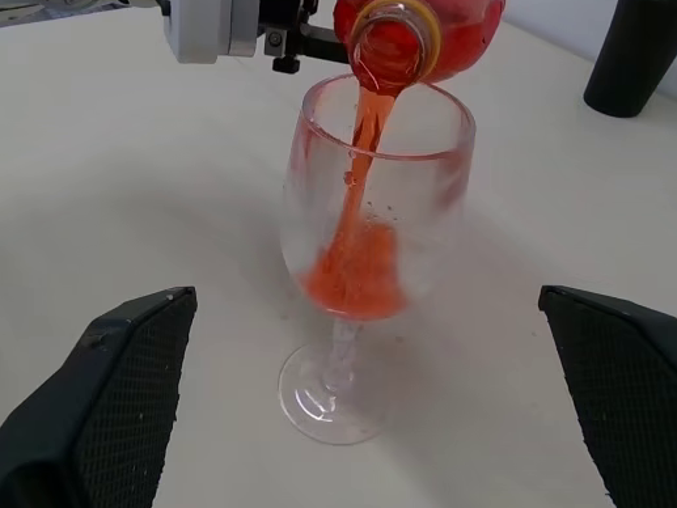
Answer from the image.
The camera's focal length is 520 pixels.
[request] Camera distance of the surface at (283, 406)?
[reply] 0.275 metres
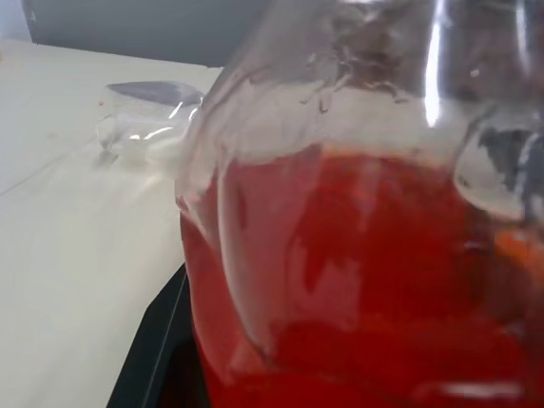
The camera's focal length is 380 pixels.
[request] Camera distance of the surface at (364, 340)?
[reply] 0.084 metres
